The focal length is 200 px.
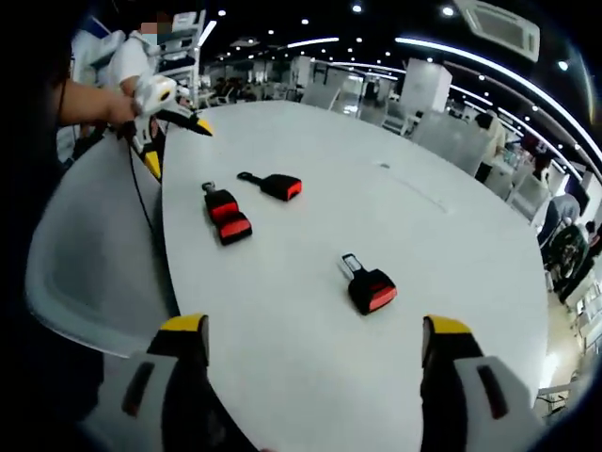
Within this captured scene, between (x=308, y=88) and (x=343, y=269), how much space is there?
6.523 ft

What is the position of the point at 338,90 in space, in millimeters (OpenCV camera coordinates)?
(258, -1181, 1371)

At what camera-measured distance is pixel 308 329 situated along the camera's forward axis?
20.5cm

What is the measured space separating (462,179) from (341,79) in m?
5.01

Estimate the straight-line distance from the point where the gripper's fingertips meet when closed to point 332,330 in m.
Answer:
0.10

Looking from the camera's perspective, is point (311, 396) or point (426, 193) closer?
point (311, 396)

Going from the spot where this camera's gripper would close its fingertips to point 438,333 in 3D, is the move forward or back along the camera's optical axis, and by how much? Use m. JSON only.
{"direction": "back", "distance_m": 0.052}

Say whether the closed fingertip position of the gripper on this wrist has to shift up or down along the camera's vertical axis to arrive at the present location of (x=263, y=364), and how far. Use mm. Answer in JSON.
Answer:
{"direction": "down", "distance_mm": 77}

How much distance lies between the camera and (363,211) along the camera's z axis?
1.254 feet

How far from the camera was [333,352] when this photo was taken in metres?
0.19

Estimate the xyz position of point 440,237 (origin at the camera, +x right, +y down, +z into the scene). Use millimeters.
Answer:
(278, 15, 350)

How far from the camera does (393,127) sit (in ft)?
9.11

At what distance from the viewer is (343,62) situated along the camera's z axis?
387.2 centimetres

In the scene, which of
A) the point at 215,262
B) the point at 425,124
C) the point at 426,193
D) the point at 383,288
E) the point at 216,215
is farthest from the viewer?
the point at 425,124

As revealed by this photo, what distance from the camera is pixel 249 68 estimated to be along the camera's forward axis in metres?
3.76

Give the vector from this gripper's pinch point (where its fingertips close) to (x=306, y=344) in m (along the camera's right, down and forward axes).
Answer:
(-0.006, 0.062, 0.066)

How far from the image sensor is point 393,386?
6.06 inches

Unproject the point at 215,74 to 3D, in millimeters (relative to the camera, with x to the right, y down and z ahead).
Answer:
(-2327, -3940, 3474)

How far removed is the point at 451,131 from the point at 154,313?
4.358ft

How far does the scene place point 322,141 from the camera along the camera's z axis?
2.253 feet

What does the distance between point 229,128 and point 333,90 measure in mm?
1128

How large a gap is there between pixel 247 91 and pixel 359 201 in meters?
5.13

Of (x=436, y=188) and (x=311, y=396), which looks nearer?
(x=311, y=396)

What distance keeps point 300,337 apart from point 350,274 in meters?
0.11

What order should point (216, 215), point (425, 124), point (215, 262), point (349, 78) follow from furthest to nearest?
point (349, 78), point (425, 124), point (216, 215), point (215, 262)

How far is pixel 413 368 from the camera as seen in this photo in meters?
0.17
